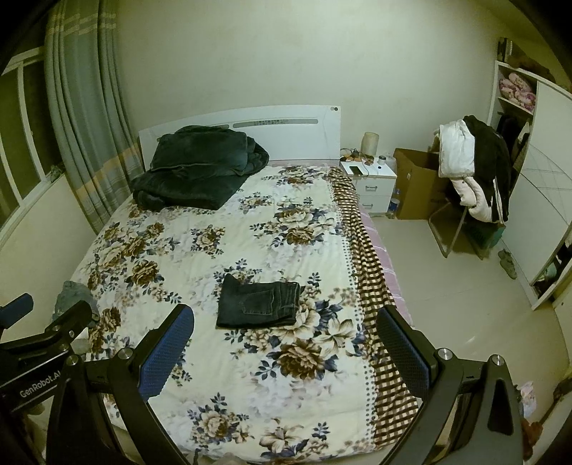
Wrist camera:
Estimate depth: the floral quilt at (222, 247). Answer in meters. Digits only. 1.07
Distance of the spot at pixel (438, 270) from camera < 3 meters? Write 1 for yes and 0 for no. 1
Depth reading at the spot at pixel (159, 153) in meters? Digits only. 1.36
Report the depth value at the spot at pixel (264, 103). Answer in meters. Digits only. 1.62
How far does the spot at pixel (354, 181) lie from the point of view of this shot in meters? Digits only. 1.73
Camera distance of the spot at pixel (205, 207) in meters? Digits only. 1.32
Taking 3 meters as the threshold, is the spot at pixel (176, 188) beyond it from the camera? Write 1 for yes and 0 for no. 0
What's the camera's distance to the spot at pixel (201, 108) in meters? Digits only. 1.61
